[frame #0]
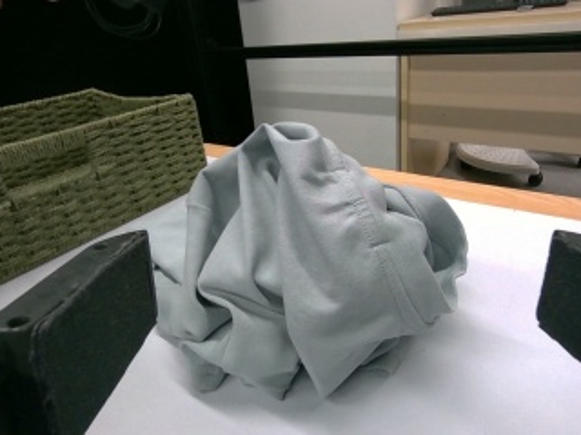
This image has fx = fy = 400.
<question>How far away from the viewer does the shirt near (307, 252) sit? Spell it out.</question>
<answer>nineteen centimetres</answer>
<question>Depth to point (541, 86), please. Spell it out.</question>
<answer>one hundred seventeen centimetres</answer>
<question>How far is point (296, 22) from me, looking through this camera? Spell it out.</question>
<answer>one hundred fifty-four centimetres</answer>
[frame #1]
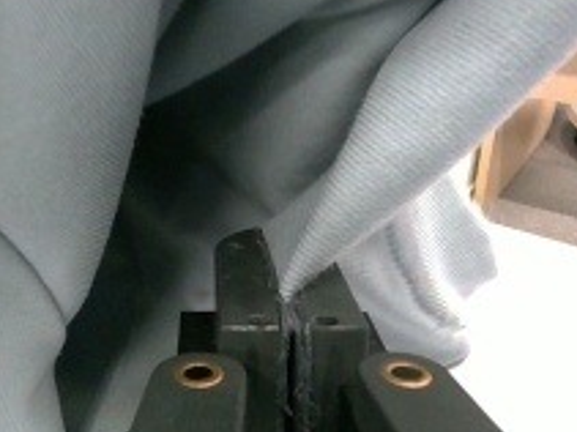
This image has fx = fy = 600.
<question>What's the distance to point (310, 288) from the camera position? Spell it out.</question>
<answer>nine centimetres</answer>
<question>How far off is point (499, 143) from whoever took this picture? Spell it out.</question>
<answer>one hundred forty-three centimetres</answer>
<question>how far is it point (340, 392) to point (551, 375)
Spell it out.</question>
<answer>twenty-one centimetres</answer>
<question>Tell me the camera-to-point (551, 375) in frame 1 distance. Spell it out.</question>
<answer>twenty-six centimetres</answer>
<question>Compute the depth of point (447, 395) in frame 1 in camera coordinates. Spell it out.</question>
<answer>seven centimetres</answer>
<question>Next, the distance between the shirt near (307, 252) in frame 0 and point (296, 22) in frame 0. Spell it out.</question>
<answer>one hundred fifty-five centimetres</answer>
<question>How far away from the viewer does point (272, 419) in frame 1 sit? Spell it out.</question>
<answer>eight centimetres</answer>
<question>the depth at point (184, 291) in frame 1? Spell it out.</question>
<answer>fifteen centimetres</answer>
